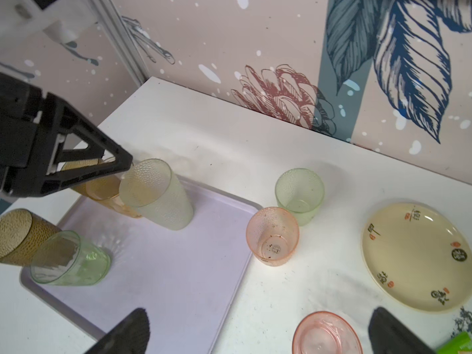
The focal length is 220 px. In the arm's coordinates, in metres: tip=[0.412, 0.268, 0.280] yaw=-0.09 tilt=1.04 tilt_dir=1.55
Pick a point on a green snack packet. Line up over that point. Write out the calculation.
Green snack packet: pixel (458, 352)
Spot straight below the gripper: (282, 335)
Gap right in the picture ≈ 0.214 m
Gap up in the picture ≈ -0.020 m
Picture right, in the arm's axes = (cos(yaw), sin(yaw)) = (cos(-0.09), sin(-0.09)) = (0.996, -0.090)
Picture up, in the arm's axes = (-sin(yaw), cos(yaw)) = (0.090, 0.996)
Move = gap right × picture right + gap up × picture up = 0.214 × (0.996, -0.090) + (-0.020) × (0.090, 0.996) = (0.211, -0.039) m
Goal = tip + move = (0.412, 0.268) + (0.211, -0.039) = (0.623, 0.229) m
Distance to move = √(0.211² + (-0.039)²) = 0.215 m
Lined up to begin with (within 0.02 m)? 0.215 ≥ 0.02, so no
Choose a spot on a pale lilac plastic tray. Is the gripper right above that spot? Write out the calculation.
Pale lilac plastic tray: pixel (175, 273)
Spot straight below the gripper: (282, 335)
Gap right in the picture ≈ -0.171 m
Gap up in the picture ≈ 0.086 m
Picture right, in the arm's axes = (cos(yaw), sin(yaw)) = (cos(-0.09), sin(-0.09)) = (0.996, -0.090)
Picture up, in the arm's axes = (-sin(yaw), cos(yaw)) = (0.090, 0.996)
Move = gap right × picture right + gap up × picture up = -0.171 × (0.996, -0.090) + 0.086 × (0.090, 0.996) = (-0.163, 0.101) m
Goal = tip + move = (0.412, 0.268) + (-0.163, 0.101) = (0.249, 0.369) m
Distance to move = √((-0.163)² + 0.101²) = 0.192 m
Lined up (within 0.02 m)? 0.192 ≥ 0.02, so no
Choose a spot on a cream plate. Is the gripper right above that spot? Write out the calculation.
Cream plate: pixel (417, 251)
Spot straight below the gripper: (282, 335)
Gap right in the picture ≈ 0.214 m
Gap up in the picture ≈ 0.102 m
Picture right, in the arm's axes = (cos(yaw), sin(yaw)) = (cos(-0.09), sin(-0.09)) = (0.996, -0.090)
Picture up, in the arm's axes = (-sin(yaw), cos(yaw)) = (0.090, 0.996)
Move = gap right × picture right + gap up × picture up = 0.214 × (0.996, -0.090) + 0.102 × (0.090, 0.996) = (0.222, 0.082) m
Goal = tip + move = (0.412, 0.268) + (0.222, 0.082) = (0.634, 0.350) m
Distance to move = √(0.222² + 0.082²) = 0.237 m
Lined up (within 0.02 m)? 0.237 ≥ 0.02, so no
